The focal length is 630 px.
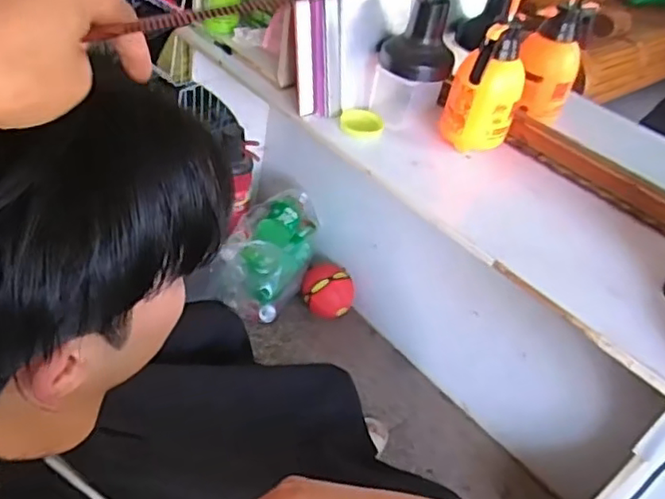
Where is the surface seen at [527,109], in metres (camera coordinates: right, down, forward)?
(0.408, -0.297, 1.381)

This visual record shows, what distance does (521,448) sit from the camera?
5.352 ft

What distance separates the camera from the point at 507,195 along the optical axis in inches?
49.49

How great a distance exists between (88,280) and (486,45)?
3.351 ft

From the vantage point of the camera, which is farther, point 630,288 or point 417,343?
point 417,343

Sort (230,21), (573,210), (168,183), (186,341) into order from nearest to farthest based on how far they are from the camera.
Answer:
(168,183) → (186,341) → (573,210) → (230,21)

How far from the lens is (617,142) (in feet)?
5.18

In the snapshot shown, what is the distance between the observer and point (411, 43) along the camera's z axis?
4.250 feet

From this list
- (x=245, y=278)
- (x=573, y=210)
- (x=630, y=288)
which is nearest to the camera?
(x=630, y=288)

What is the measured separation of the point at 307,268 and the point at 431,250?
1.375 ft

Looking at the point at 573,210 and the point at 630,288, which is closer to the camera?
the point at 630,288

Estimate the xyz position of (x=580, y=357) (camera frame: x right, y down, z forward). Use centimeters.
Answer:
(50.7, 22.4, 138.1)

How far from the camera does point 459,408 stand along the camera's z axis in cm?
171.6

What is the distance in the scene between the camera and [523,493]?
5.212 ft

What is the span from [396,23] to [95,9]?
120.1 cm

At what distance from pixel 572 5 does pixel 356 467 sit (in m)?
0.96

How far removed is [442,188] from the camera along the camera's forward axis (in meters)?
1.29

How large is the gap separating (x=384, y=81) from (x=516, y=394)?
2.671 ft

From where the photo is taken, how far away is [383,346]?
1870 mm

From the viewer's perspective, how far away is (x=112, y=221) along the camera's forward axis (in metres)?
0.29

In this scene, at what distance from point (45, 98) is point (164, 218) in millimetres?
109

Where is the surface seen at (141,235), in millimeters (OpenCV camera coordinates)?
(-97, -7, 308)

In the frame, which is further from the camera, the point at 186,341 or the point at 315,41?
the point at 315,41
